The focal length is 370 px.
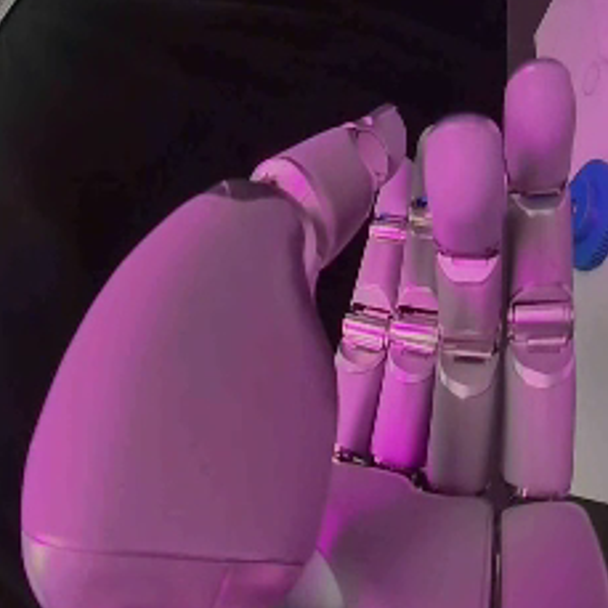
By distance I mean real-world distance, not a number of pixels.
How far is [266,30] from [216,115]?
212 millimetres

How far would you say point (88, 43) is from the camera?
79.4cm

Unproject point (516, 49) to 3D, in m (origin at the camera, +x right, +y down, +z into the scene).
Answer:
(0.254, -0.234, 0.342)

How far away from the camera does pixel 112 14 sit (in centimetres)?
80.6

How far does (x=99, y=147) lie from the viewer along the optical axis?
731 mm

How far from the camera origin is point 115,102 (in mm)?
751

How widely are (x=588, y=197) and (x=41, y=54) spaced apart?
4.151 ft

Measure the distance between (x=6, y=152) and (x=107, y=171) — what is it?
373mm

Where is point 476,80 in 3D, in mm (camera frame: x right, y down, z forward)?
(379, -379, 676)

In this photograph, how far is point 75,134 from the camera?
742mm

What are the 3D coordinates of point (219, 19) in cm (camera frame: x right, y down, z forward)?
(-20.9, -55.1, 76.3)

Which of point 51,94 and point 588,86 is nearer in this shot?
point 588,86

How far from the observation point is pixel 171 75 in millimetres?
750

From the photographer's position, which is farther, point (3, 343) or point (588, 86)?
point (3, 343)

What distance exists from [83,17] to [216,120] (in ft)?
1.948

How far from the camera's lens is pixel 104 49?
78.4cm

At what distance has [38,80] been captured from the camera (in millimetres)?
788

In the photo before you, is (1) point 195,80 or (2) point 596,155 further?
(1) point 195,80

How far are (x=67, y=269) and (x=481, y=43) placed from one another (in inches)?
39.70

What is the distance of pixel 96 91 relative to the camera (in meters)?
0.760

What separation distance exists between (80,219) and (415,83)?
76.6cm
